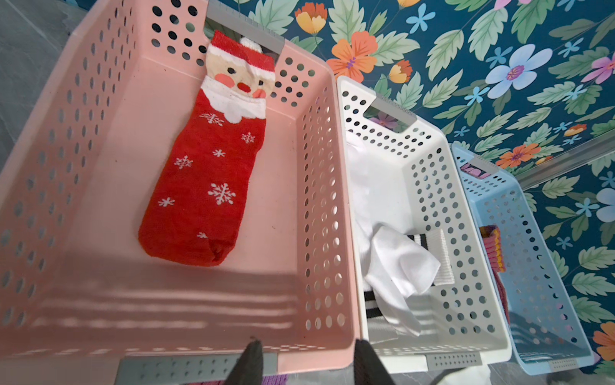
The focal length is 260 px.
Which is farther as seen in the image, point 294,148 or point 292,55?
point 294,148

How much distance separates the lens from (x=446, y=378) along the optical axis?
0.306 meters

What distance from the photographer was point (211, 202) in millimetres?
246

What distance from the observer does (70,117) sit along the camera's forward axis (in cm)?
17.4

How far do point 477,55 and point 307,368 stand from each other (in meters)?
0.449

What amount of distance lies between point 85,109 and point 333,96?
8.64 inches

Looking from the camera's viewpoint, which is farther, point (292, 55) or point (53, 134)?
point (292, 55)

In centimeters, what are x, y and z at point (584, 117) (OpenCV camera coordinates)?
(55.6, -14.0, 51.1)

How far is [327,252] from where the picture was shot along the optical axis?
235mm

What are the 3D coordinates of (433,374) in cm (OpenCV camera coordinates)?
(15.8, 21.3, 30.5)

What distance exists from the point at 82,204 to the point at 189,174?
0.081 metres

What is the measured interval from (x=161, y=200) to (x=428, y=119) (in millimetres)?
459

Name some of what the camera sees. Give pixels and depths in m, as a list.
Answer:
- white basket (435, 199): 0.389 m
- blue basket (535, 254): 0.433 m
- pink basket (36, 199): 0.148 m

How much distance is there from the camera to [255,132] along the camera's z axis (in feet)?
1.008

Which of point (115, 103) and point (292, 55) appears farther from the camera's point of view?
point (292, 55)

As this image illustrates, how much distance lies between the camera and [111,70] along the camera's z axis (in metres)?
0.225

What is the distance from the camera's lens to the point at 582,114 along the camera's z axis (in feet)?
1.650

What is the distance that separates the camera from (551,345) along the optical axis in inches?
15.14
